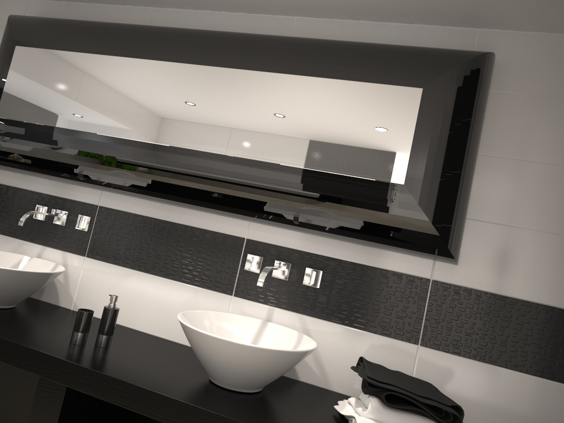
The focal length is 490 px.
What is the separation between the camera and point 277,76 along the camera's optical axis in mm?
2116

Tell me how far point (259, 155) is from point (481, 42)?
1.10 m

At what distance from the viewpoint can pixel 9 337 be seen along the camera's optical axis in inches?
73.2

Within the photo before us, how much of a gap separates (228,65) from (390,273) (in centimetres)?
117

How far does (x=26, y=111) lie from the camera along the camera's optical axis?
8.17ft

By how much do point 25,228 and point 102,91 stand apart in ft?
3.08

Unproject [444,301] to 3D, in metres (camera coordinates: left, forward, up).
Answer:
(-0.67, 2.03, -0.44)

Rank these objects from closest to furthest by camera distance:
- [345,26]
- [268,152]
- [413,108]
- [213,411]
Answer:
1. [213,411]
2. [413,108]
3. [268,152]
4. [345,26]

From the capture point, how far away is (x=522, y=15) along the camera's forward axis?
1986 millimetres

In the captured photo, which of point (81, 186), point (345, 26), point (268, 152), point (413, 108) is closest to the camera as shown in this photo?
point (413, 108)

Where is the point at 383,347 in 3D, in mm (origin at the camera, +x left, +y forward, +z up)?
(-430, 2066, -645)

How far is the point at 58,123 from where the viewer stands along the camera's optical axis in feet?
7.95

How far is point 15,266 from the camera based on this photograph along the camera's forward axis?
253cm

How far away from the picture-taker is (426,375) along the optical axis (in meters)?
2.00

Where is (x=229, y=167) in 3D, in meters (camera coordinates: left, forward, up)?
(0.23, 2.12, 0.12)

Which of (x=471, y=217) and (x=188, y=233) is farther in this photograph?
(x=188, y=233)

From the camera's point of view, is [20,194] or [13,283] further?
[20,194]

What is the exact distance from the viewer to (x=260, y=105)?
212 centimetres

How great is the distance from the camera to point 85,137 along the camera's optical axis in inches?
93.2

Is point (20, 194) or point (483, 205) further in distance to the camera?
point (20, 194)

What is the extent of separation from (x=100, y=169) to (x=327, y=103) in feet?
3.76

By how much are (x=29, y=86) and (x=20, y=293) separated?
3.46 feet

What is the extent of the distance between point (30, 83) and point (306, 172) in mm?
1561
